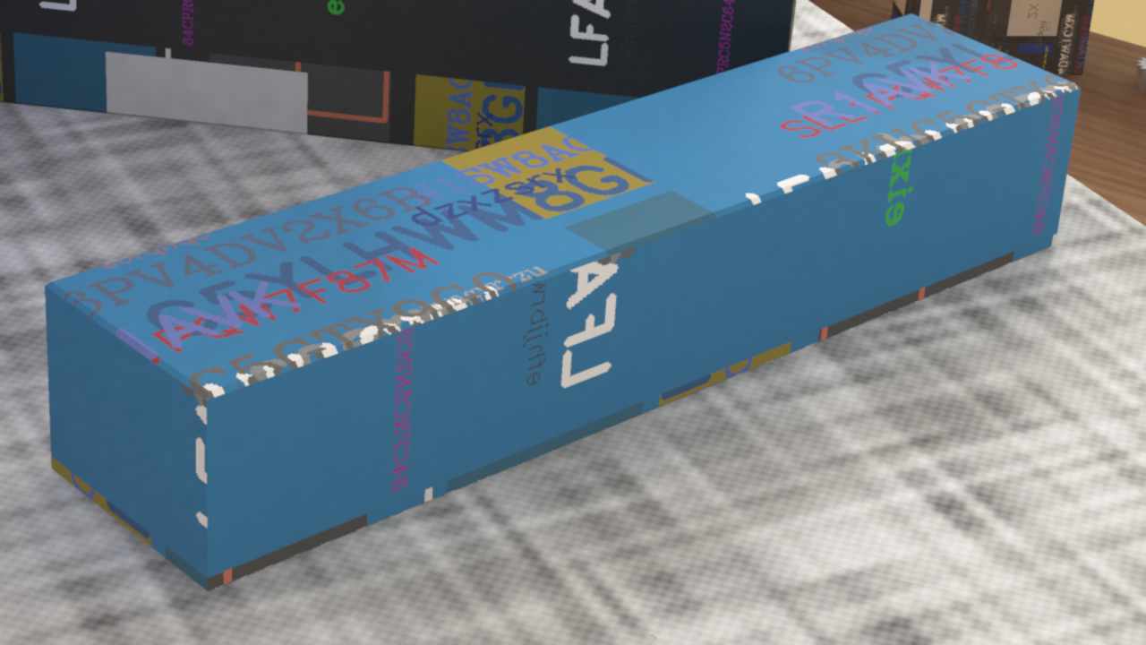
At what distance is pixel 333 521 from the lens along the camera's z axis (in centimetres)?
43.2

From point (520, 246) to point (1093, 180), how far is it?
4.354ft

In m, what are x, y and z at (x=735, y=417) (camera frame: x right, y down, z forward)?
(0.029, 0.017, 0.477)

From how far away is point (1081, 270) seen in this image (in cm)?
53.7

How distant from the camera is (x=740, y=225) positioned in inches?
18.62

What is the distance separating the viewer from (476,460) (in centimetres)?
45.0

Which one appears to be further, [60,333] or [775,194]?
[775,194]

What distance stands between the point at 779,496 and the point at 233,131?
17.2 cm

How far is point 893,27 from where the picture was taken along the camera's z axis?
21.59 inches

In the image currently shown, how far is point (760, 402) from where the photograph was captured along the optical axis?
483mm

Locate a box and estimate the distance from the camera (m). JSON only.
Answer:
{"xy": [539, 289], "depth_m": 0.444}

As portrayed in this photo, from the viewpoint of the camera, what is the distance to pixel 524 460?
458 mm

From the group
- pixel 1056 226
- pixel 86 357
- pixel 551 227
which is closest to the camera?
pixel 86 357

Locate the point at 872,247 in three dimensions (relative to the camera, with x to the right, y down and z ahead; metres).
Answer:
(0.056, -0.014, 0.502)

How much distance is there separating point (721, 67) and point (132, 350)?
177mm

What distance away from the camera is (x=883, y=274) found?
50.8 centimetres

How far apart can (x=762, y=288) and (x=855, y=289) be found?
27 mm
